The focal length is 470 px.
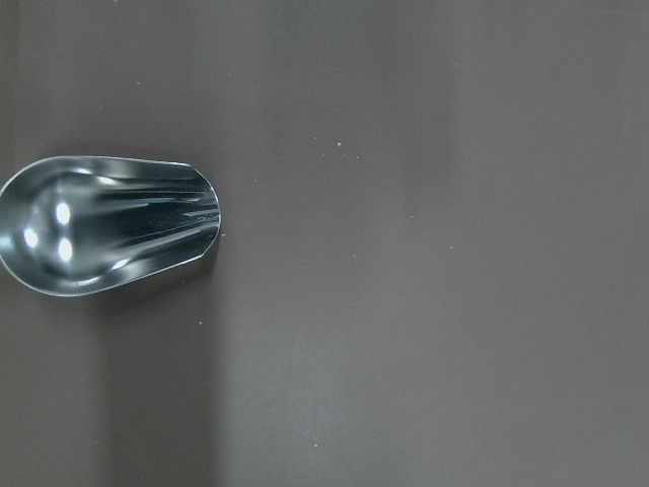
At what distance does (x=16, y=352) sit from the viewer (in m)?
0.37

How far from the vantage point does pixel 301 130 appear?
0.37 metres

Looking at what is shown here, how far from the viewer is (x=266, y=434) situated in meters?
0.38

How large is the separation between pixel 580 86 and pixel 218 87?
28.4 centimetres

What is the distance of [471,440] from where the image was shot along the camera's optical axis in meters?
0.38

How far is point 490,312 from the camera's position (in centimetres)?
37.7

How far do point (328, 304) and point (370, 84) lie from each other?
0.18 meters

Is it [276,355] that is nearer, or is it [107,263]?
[107,263]

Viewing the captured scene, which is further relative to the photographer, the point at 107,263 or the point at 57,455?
the point at 57,455

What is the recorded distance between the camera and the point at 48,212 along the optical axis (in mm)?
338

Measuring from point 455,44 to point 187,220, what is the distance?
0.818 feet

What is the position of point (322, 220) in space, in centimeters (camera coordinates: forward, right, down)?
(37.0, -0.2, -1.7)

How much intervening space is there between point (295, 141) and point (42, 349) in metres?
0.26

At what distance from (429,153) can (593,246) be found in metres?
0.15

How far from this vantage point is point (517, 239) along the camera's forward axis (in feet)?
1.23

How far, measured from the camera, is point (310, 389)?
1.236 ft

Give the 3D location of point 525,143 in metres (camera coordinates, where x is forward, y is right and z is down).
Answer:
(0.371, 0.158, -0.078)

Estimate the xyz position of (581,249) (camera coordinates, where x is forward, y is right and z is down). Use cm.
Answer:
(37.6, 20.5, 0.6)

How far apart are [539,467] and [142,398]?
32.8cm

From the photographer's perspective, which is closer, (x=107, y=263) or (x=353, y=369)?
(x=107, y=263)

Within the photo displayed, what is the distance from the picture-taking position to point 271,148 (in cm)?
36.6
